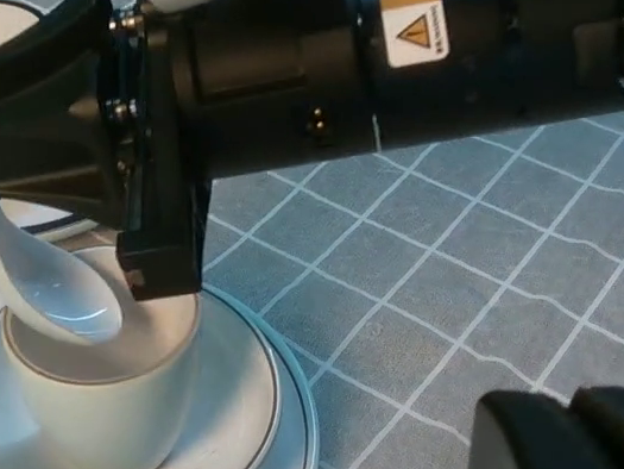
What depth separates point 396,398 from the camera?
1.589 ft

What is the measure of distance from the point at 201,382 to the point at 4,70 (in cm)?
16.8

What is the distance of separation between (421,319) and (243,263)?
0.09 metres

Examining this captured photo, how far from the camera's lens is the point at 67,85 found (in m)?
0.30

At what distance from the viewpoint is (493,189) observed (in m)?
0.59

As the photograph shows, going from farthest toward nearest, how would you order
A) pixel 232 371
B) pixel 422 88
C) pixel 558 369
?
pixel 558 369 → pixel 232 371 → pixel 422 88

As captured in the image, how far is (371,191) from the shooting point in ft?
1.93

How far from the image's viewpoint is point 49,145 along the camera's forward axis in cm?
29.7

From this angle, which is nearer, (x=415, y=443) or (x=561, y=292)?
(x=415, y=443)

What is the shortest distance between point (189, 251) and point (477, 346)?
10.25 inches

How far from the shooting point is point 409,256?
55.2 cm

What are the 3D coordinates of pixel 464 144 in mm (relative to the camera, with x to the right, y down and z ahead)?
(84, -51, 624)

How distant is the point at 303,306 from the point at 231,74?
0.24 metres

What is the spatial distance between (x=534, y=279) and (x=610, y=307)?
0.04 metres

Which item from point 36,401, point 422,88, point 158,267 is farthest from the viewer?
point 36,401

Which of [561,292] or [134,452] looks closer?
[134,452]

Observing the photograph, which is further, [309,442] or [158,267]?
[309,442]

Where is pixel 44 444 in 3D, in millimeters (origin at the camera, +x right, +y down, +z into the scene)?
(-104, 83, 413)

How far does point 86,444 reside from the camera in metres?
0.38

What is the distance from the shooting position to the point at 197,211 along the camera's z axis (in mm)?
310

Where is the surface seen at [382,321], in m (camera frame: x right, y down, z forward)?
(0.032, 0.041, 0.515)

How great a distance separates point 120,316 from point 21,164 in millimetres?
95

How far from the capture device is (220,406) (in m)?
0.43
